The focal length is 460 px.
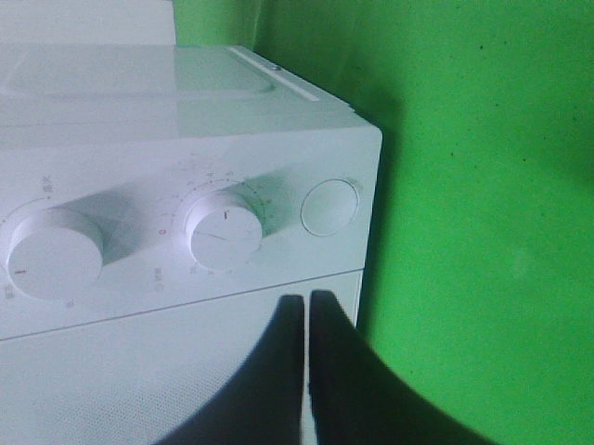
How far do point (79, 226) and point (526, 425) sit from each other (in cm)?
20.7

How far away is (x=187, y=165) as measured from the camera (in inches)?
8.58

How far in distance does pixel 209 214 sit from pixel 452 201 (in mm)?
119

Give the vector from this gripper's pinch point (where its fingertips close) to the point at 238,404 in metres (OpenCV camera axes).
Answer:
(-0.009, -0.002, -0.052)

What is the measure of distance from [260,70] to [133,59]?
94 millimetres

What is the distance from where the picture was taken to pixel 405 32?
261mm

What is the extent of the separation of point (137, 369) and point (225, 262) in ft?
0.303

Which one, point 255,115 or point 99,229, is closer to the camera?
point 99,229

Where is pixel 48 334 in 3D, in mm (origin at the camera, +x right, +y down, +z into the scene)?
(-126, 65, 237)

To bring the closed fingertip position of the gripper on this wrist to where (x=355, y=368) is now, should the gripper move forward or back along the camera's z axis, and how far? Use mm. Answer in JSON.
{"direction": "back", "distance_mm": 39}

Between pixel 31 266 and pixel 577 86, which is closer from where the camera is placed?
pixel 577 86

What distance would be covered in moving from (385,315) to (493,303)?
92 mm

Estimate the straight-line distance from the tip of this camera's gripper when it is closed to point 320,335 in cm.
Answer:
2.9

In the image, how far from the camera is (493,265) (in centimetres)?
20.8

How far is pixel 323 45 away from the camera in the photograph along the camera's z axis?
1.156ft

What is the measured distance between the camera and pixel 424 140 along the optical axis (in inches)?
9.79

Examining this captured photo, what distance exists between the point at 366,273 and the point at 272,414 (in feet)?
0.820

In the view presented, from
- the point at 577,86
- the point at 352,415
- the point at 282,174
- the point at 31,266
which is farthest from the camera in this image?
the point at 282,174

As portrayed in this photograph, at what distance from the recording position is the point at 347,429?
0.206ft

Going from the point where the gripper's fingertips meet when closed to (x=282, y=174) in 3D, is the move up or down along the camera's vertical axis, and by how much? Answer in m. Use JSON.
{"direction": "up", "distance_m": 0.047}

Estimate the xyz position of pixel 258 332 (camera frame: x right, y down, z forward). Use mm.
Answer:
(-24, 77, 283)

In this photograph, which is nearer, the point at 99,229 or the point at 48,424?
the point at 99,229

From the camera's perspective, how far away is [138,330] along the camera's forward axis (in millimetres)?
254

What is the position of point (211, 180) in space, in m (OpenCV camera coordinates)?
(-0.042, -0.012, 0.225)

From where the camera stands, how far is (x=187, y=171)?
0.719 feet

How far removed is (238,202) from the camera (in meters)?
0.224

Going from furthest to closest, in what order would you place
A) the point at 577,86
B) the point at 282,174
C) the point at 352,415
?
the point at 282,174, the point at 577,86, the point at 352,415
